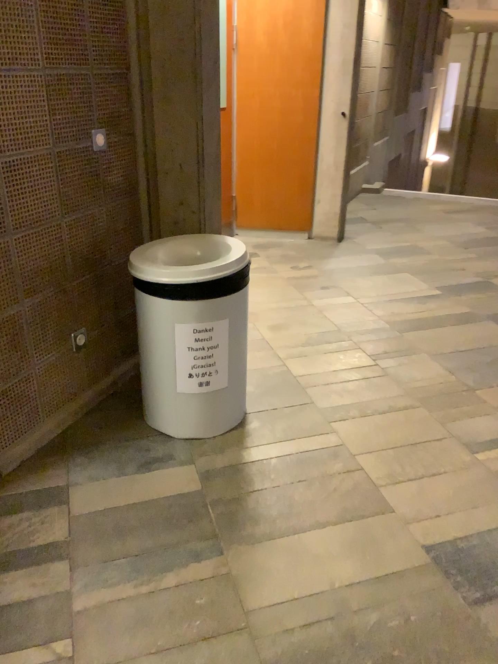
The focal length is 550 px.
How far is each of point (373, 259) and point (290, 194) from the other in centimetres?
94

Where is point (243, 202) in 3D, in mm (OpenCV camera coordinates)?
(-36, -1057, 4770)

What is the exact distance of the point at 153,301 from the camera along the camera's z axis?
1.98 metres

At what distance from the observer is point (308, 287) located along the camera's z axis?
374 centimetres

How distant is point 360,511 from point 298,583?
1.23 ft

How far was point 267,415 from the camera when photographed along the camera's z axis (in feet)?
7.79

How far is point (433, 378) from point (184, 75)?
1751 mm

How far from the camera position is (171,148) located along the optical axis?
7.45 ft

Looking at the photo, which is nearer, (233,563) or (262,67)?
(233,563)

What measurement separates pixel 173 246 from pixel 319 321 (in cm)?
128

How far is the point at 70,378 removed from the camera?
2266 millimetres

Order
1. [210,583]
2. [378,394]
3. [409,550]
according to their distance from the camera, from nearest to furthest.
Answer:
[210,583]
[409,550]
[378,394]

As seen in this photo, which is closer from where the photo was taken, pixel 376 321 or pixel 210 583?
pixel 210 583

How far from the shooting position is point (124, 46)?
7.22 feet

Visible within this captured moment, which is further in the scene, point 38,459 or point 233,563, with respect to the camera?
point 38,459

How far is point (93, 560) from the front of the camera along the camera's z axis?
1.66m

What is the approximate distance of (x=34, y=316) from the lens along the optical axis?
201cm

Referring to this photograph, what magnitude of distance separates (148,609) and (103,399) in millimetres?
1105

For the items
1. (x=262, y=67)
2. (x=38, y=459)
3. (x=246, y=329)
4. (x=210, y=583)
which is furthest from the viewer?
(x=262, y=67)

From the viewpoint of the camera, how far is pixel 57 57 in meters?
1.89

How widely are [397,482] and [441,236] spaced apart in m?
3.48

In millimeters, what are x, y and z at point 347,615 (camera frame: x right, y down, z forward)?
(273, 795, 1514)

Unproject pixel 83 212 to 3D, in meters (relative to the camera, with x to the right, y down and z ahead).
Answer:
(-0.64, -0.44, 2.15)
